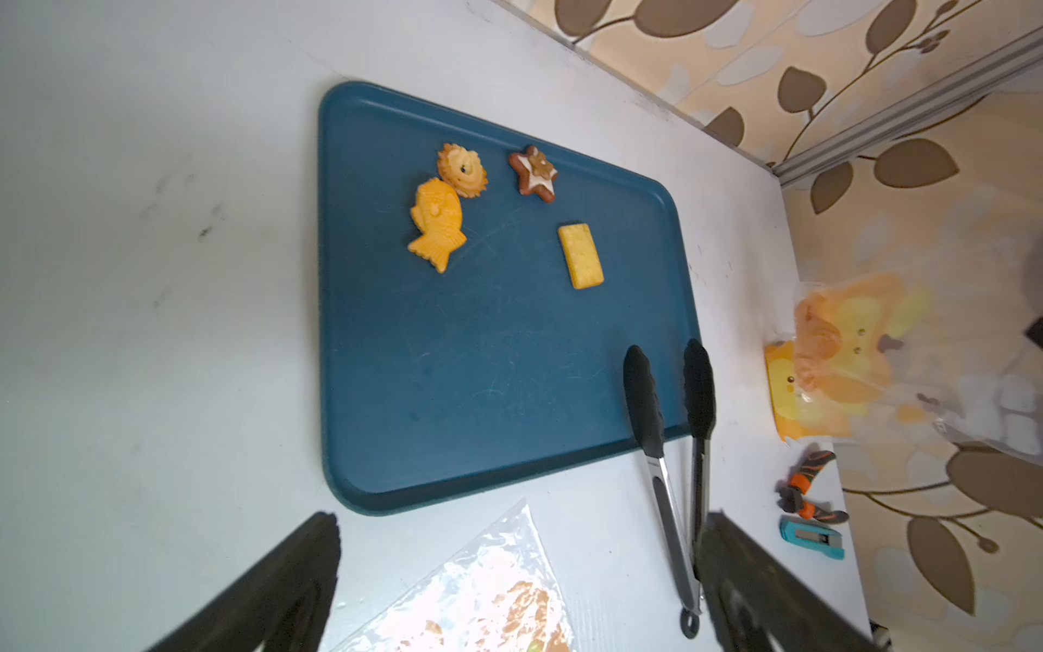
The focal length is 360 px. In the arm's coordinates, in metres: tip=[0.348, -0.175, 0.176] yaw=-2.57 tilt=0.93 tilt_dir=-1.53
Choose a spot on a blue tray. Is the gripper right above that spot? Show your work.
Blue tray: pixel (472, 361)
Where the gripper would land: (373, 481)
Offset right in the picture ~ 0.060 m
Offset up in the picture ~ 0.073 m
Picture right, in the arm's axes = (cos(yaw), sin(yaw)) = (cos(-2.57), sin(-2.57)) = (-0.841, -0.541)
Picture up, in the arm's axes = (-sin(yaw), cos(yaw)) = (0.541, -0.841)
Move = offset right * picture right + offset up * picture up = 0.060 * (-0.841, -0.541) + 0.073 * (0.541, -0.841) = (-0.011, -0.094) m
Goal = tip + move = (0.348, -0.175) + (-0.011, -0.094) = (0.337, -0.269) m
Distance to move = sqrt((-0.011)**2 + (-0.094)**2) = 0.095 m
Lined up (within 0.02 m)? 0.095 >= 0.02, so no
